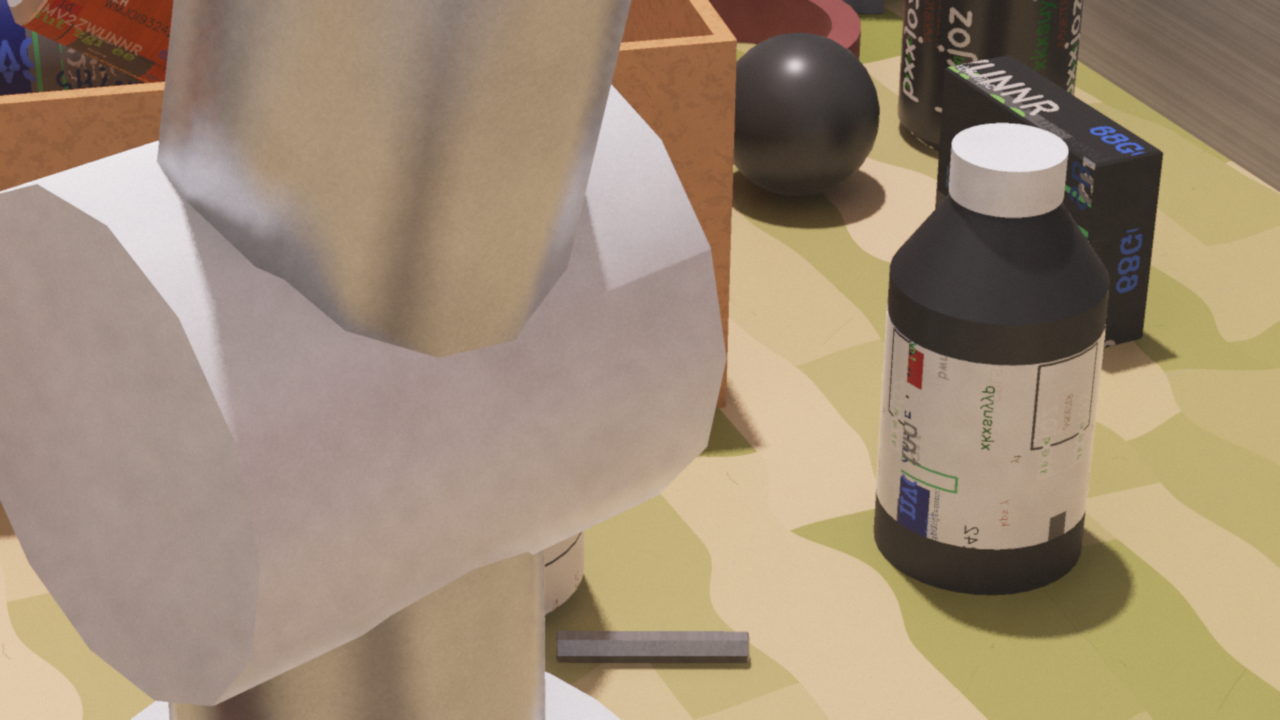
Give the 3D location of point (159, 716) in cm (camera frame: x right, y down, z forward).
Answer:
(-11.1, 8.3, 63.3)

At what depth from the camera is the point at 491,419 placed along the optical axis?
510 millimetres

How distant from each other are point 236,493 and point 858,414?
0.375 m

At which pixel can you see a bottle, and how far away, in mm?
(991, 374), 709 mm

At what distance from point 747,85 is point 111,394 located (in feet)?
1.512

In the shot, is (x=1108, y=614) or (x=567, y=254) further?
(x=1108, y=614)

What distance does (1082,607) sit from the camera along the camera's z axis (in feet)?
2.422

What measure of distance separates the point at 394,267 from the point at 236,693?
92mm

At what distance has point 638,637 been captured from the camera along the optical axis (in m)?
0.711

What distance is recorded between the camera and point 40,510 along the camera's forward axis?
0.543 metres

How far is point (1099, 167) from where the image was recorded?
2.721 ft

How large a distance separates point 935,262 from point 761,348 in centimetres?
15.8

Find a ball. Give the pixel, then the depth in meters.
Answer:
[802, 114], 0.924 meters

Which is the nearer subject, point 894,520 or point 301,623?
point 301,623

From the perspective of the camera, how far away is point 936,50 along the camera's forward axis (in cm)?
97.1

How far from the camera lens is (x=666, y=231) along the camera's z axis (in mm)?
535

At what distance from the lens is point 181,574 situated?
1.658 feet

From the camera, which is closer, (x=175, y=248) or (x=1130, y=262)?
(x=175, y=248)

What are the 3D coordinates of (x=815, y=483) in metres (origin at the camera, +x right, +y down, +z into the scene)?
(0.051, 0.036, 0.793)
